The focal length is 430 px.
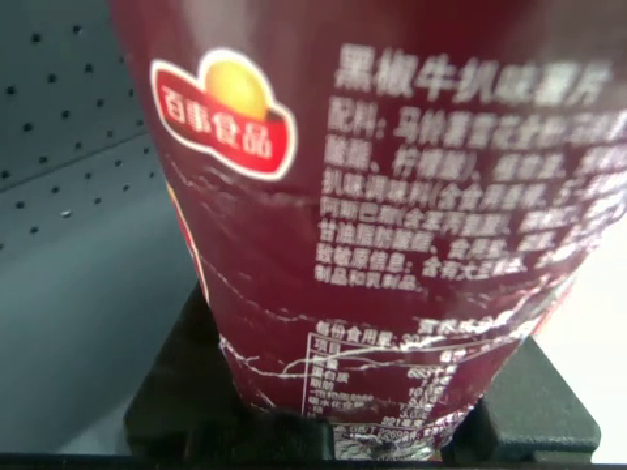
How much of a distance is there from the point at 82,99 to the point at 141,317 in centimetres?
19.5

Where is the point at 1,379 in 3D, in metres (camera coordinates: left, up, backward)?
(0.233, -0.108, -0.307)

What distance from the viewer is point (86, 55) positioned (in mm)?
256

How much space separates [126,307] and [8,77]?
0.207 metres

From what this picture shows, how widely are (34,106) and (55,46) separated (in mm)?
37

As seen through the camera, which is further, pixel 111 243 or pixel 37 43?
pixel 111 243

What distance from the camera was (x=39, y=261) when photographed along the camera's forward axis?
29.3 cm

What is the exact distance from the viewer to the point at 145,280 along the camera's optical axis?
14.76 inches

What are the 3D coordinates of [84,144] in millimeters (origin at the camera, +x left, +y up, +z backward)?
(154, 61, -280)

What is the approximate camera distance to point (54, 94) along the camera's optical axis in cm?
25.2

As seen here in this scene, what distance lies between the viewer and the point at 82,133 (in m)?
0.276

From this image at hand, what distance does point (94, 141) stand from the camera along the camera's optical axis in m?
0.285

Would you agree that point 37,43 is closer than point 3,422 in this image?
Yes

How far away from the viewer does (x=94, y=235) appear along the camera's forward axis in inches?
12.52

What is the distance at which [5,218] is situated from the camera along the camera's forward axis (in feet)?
0.863

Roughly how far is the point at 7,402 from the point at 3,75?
246 mm

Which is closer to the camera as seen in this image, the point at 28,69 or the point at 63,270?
the point at 28,69

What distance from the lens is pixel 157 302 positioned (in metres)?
0.387

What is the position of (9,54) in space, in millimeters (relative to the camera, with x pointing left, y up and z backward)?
(164, 98, -225)

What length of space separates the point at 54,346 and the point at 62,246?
9.0 centimetres

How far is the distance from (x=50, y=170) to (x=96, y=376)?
0.645 ft
